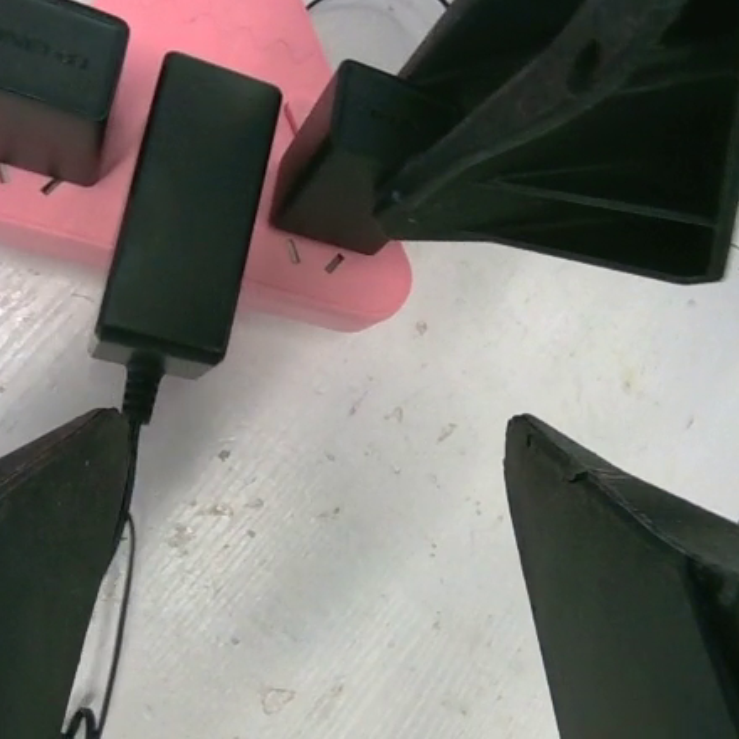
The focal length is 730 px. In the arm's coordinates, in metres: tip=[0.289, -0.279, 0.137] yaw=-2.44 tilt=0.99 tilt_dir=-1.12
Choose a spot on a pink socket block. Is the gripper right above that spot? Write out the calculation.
Pink socket block: at (210, 4)
Going straight down, the gripper lands at: (204, 408)
Error right in the picture ≈ -0.009 m
Error up in the picture ≈ 0.126 m
Picture right, in the arm's axes = (cos(yaw), sin(yaw)) = (cos(-2.44), sin(-2.44)) = (-0.764, -0.645)
Picture up, in the arm's axes = (-sin(yaw), cos(yaw)) = (0.645, -0.764)
Move = error right × picture right + error up × picture up = -0.009 × (-0.764, -0.645) + 0.126 × (0.645, -0.764) = (0.088, -0.090) m
Goal = tip + move = (0.289, -0.279) + (0.088, -0.090) = (0.377, -0.369) m
Length of the move = √(0.088² + (-0.090)²) = 0.126 m
Lined up (within 0.02 m)? 0.126 ≥ 0.02, so no
